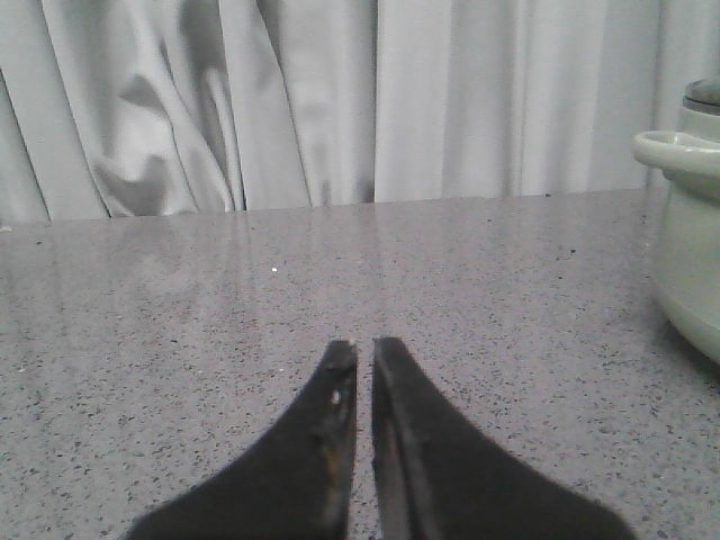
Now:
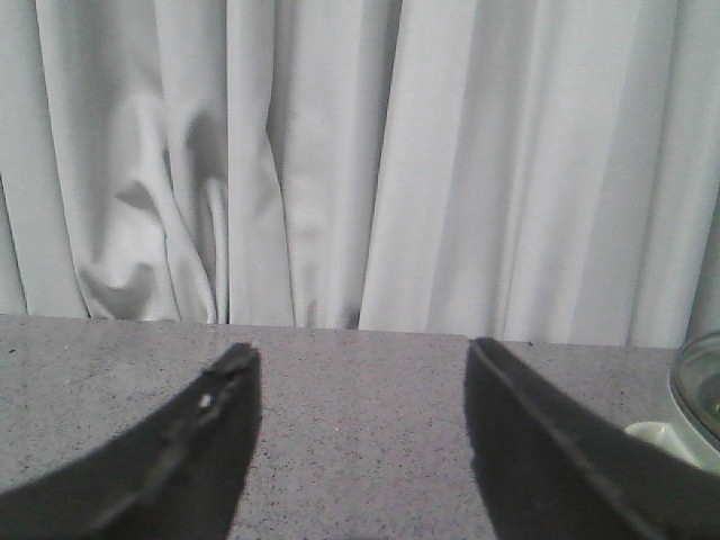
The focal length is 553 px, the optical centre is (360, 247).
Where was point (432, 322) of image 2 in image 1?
[447, 184]
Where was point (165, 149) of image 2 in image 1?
[161, 39]
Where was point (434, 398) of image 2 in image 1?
[455, 236]
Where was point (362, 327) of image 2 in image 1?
[379, 199]
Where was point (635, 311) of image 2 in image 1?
hidden
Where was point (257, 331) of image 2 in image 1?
[275, 215]
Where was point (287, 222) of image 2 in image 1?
[290, 100]
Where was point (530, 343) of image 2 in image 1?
[548, 195]
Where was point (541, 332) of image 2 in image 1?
[559, 182]
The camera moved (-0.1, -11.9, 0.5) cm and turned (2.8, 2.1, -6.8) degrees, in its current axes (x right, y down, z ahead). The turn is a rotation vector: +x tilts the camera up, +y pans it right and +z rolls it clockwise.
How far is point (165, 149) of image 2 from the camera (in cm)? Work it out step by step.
Same point in image 1: (161, 39)
Lens distortion: small
With the camera's turn undone = (161, 39) rotated by (-2.8, -2.1, 6.8) degrees = (166, 44)
Parallax in y = 44 - 149 = -105 px
Pixels from centre = 44 - 247 = -203 px
Depth = (focal length × move down - pixels from centre × move ahead) / parallax = (553 × (-11.9) - (-203) × 0.5) / (-105) = (-6580.7 - (-101.5)) / (-105) = -6479.2 / (-105) = 61.7 cm
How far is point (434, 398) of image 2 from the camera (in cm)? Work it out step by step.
Same point in image 1: (455, 236)
Lens distortion: small
With the camera's turn undone = (455, 236) rotated by (-2.8, -2.1, 6.8) degrees = (433, 273)
Parallax in y = 273 - 398 = -125 px
Pixels from centre = 273 - 247 = 26 px
Depth = (focal length × move down - pixels from centre × move ahead) / parallax = (553 × (-11.9) - 26 × 0.5) / (-125) = (-6580.7 - 13) / (-125) = -6593.7 / (-125) = 52.7 cm
